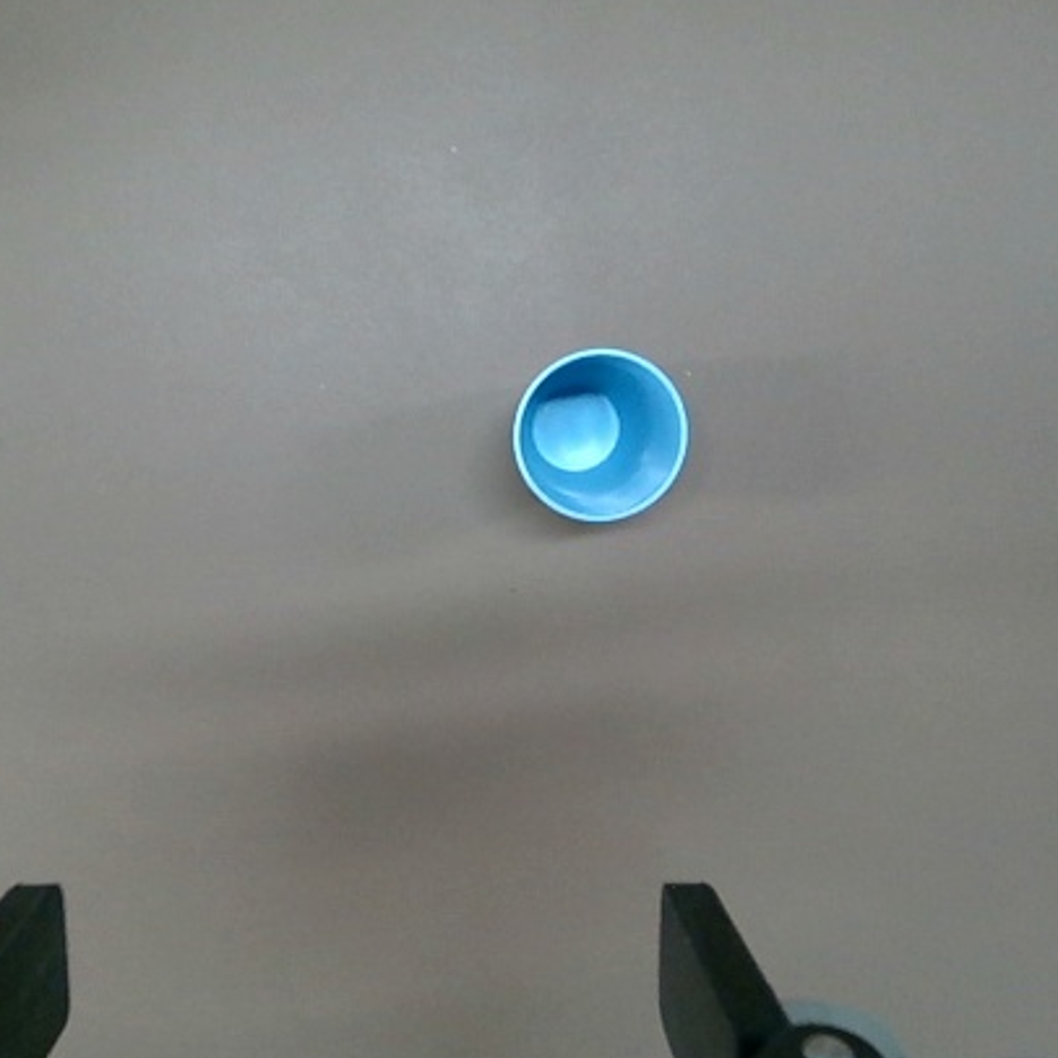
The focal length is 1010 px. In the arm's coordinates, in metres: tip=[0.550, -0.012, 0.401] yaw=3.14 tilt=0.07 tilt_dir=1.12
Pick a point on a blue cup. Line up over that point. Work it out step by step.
Blue cup: pixel (598, 420)
Spot straight below the gripper: (434, 524)
Offset right in the picture ≈ 0.093 m
Offset up in the picture ≈ 0.057 m
Picture right, in the arm's axes = (cos(yaw), sin(yaw)) = (cos(3.14), sin(3.14)) = (-1.000, 0.002)
Picture up, in the arm's axes = (-sin(yaw), cos(yaw)) = (-0.002, -1.000)
Move = offset right × picture right + offset up × picture up = 0.093 × (-1.000, 0.002) + 0.057 × (-0.002, -1.000) = (-0.093, -0.057) m
Target = tip + move = (0.550, -0.012) + (-0.093, -0.057) = (0.457, -0.069) m
Distance to move = √((-0.093)² + (-0.057)²) = 0.109 m
Lined up already (within 0.02 m)? 0.109 ≥ 0.02, so no
